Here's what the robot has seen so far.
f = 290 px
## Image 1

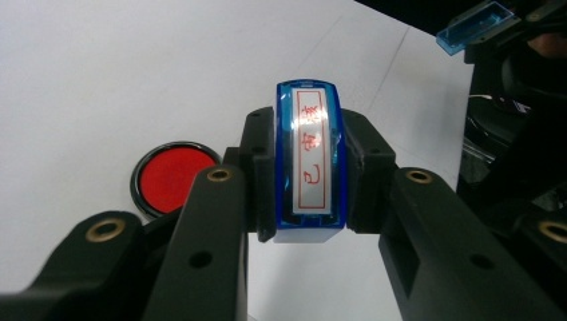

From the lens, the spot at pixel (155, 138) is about 0.24 metres away.
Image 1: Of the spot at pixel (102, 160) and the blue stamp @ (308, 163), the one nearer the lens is the blue stamp @ (308, 163).
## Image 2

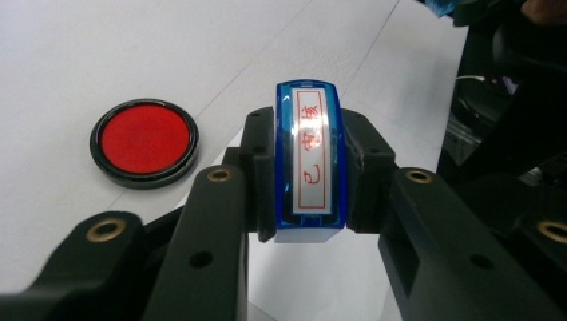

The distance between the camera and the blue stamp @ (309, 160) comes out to 0.09 metres.
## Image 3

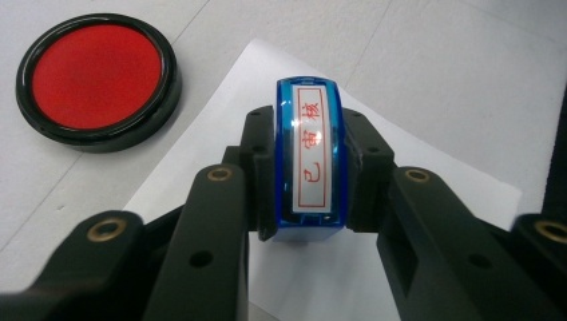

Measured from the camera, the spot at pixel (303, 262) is 0.12 metres away.
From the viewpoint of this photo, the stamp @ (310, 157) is 0.09 metres away.
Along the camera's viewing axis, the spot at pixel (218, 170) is 0.08 metres out.
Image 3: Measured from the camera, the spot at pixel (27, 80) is 0.13 metres away.
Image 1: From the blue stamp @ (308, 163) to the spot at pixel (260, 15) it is 0.34 metres.
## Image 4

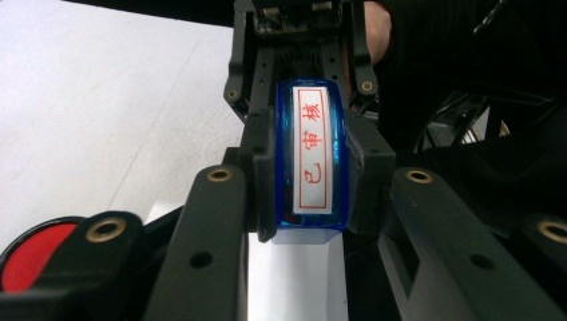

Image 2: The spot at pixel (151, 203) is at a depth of 0.19 metres.
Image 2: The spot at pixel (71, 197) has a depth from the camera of 0.18 metres.
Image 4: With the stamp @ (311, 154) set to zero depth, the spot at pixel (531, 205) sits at 0.15 metres.
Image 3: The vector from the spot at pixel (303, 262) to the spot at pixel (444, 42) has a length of 0.14 metres.
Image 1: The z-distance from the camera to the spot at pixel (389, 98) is 0.33 metres.
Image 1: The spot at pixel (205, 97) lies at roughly 0.28 metres from the camera.
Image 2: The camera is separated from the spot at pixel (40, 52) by 0.23 metres.
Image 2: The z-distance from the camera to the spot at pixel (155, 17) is 0.28 metres.
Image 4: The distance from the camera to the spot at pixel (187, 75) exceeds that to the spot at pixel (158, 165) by 0.10 metres.
